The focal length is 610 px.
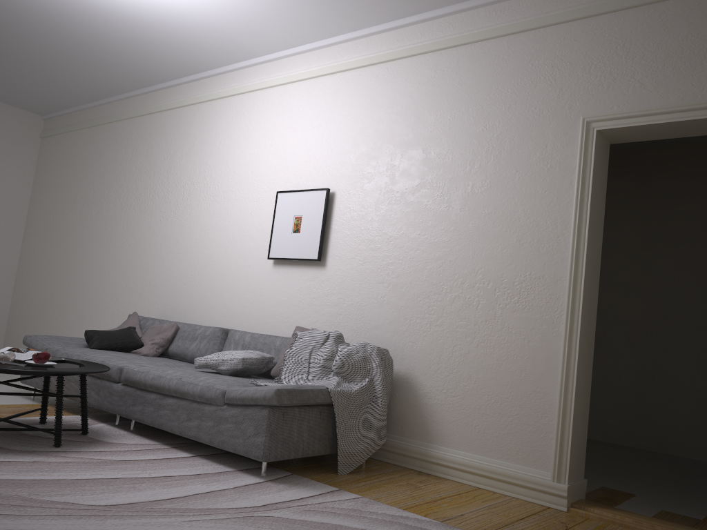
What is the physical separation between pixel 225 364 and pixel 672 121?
3071 mm

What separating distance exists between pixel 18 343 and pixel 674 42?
25.5ft

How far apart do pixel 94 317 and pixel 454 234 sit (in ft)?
14.8

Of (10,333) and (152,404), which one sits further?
(10,333)

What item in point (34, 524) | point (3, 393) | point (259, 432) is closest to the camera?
point (34, 524)

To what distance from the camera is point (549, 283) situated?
11.9 feet

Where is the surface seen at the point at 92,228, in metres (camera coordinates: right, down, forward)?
(-3.26, -0.42, 6.99)

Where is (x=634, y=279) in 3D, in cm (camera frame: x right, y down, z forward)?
(276, 15, 658)

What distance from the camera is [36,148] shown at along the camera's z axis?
322 inches

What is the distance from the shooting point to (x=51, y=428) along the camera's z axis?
3.88m

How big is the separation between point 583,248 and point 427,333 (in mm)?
1154

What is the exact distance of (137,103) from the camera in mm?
6831

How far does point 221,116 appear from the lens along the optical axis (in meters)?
5.85

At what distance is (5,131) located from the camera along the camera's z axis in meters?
7.86

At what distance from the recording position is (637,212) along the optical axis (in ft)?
21.9

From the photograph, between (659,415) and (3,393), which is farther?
(659,415)

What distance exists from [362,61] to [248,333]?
7.55 ft

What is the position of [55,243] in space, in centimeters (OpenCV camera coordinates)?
(-394, -27, 748)

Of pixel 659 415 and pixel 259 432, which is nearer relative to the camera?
pixel 259 432

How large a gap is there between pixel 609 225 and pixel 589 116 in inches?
138

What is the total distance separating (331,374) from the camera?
3.86 metres

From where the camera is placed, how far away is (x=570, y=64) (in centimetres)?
377

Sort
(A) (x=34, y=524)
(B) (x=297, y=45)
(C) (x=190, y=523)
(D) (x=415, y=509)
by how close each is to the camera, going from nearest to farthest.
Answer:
1. (A) (x=34, y=524)
2. (C) (x=190, y=523)
3. (D) (x=415, y=509)
4. (B) (x=297, y=45)
